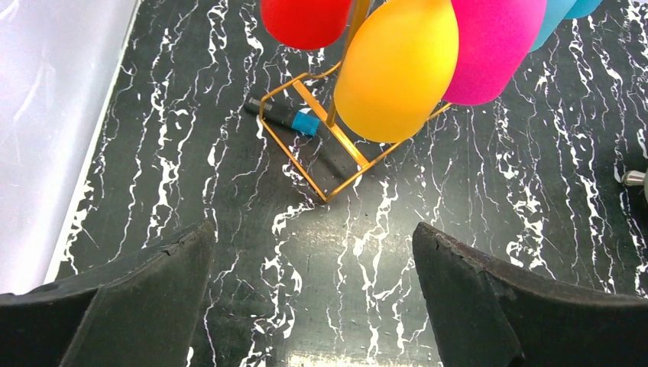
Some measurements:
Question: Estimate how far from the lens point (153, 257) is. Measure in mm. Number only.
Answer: 96

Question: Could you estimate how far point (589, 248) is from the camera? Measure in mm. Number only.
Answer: 464

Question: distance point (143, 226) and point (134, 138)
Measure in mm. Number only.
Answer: 119

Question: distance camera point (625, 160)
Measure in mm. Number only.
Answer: 513

